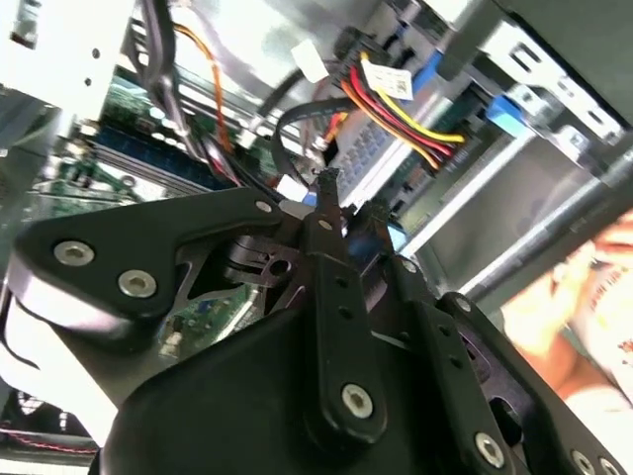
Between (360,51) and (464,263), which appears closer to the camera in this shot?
(360,51)

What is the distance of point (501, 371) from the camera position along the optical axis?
3.86 inches

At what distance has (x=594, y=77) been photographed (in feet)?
0.446

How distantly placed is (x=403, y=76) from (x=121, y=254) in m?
0.142

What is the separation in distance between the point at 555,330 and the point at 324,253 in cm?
47.4

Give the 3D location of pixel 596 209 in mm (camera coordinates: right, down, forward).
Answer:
(130, -12, 179)

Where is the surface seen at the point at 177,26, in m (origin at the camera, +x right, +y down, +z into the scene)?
(-0.085, -0.130, 0.241)

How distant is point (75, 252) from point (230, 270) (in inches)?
1.66

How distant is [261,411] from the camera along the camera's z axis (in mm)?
62

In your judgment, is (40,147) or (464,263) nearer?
(464,263)

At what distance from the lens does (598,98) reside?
14.5cm

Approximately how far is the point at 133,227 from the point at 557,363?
2.251ft

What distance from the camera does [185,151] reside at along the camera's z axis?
29.1cm

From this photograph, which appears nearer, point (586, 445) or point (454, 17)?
point (586, 445)

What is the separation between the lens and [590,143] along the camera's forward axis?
0.555 ft

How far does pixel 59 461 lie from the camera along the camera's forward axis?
0.938 ft

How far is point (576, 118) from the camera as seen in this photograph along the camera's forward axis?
16.2 centimetres

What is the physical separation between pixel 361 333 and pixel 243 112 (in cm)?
25.8

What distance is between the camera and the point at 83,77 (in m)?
0.125

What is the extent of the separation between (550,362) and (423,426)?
63.5cm

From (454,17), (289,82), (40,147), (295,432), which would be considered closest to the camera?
(295,432)

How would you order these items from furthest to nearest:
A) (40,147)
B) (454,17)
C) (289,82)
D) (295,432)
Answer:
(40,147)
(289,82)
(454,17)
(295,432)

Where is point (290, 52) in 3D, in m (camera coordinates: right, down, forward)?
(-0.017, -0.130, 0.278)
